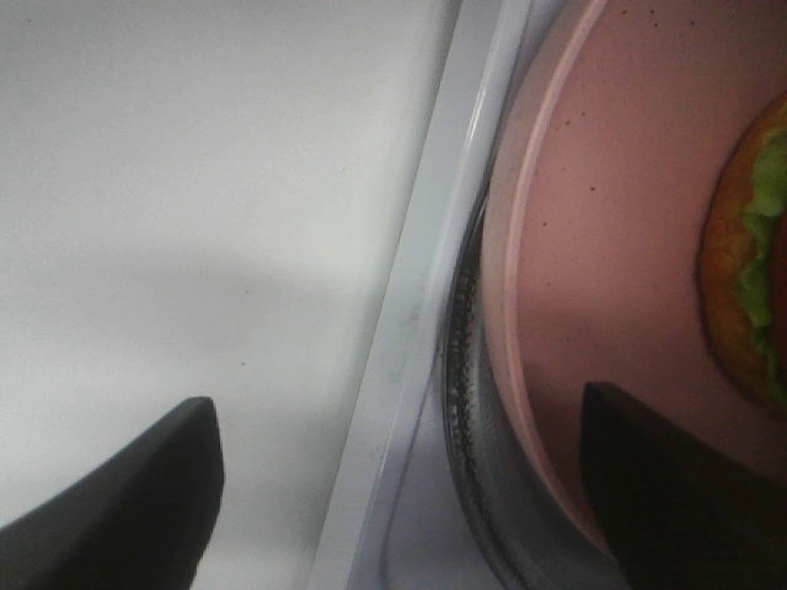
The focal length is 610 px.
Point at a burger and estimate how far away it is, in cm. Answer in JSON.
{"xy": [744, 239], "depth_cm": 15.8}
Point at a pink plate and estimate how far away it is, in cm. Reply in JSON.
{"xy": [641, 95], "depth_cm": 16.1}
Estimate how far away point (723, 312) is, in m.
0.17
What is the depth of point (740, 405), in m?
0.20
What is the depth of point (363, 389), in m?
0.18
